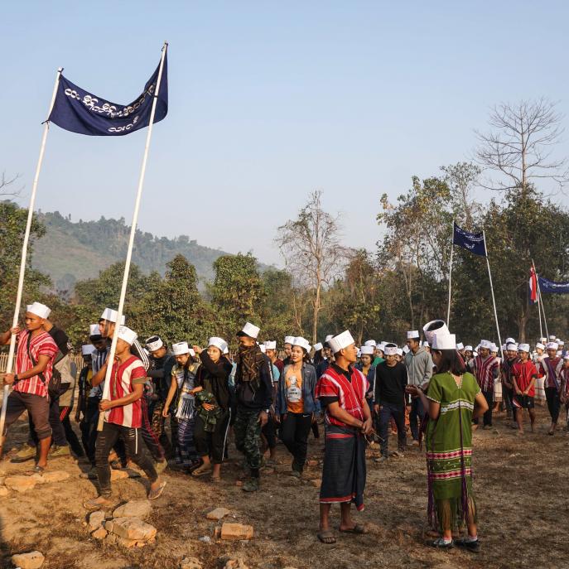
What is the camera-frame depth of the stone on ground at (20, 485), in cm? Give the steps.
Edge pixels: (3, 483), (37, 483)
Real size parallel to the image plane ≈ 35.7 cm
Size in pixels = 37 − 3 = 34 px
Focal length ≈ 600 px
Depth = focal length × real size / size in pixels = 600 × 35.7 / 34 = 630.0 cm
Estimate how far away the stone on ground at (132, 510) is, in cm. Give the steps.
Edge pixels: (114, 510), (152, 510)
Real size parallel to the image plane ≈ 37.8 cm
Size in pixels = 152 − 114 = 38 px
Depth = focal length × real size / size in pixels = 600 × 37.8 / 38 = 596.8 cm
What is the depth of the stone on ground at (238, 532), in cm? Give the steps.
Edge pixels: (219, 530), (253, 532)
Real size parallel to the image plane ≈ 31.8 cm
Size in pixels = √((253 − 219)² + (532 − 530)²) = 34 px
Depth = focal length × real size / size in pixels = 600 × 31.8 / 34 = 561.2 cm
